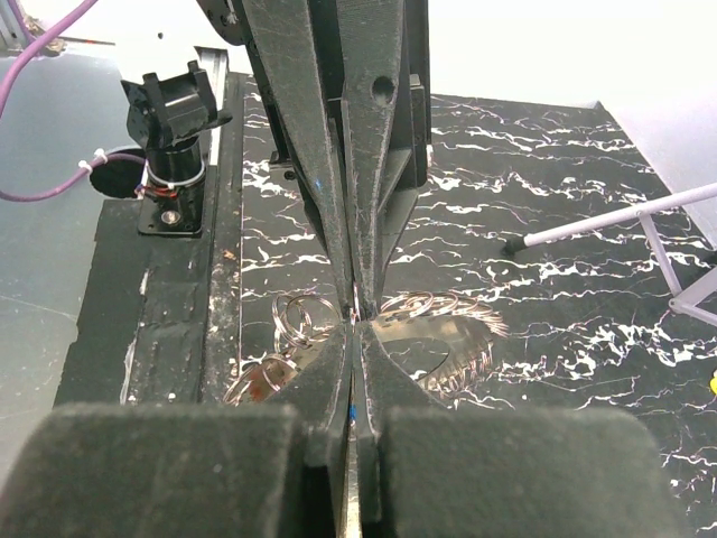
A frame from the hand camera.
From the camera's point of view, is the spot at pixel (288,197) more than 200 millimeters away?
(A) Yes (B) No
A
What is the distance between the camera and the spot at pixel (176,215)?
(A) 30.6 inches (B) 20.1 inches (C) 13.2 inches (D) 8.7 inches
B
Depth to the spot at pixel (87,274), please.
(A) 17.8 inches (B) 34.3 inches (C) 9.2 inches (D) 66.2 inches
A
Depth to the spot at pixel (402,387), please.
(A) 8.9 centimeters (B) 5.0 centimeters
A
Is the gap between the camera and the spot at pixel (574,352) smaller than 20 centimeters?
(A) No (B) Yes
A
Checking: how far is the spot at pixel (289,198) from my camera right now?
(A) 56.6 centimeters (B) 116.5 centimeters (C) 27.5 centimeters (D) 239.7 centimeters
A
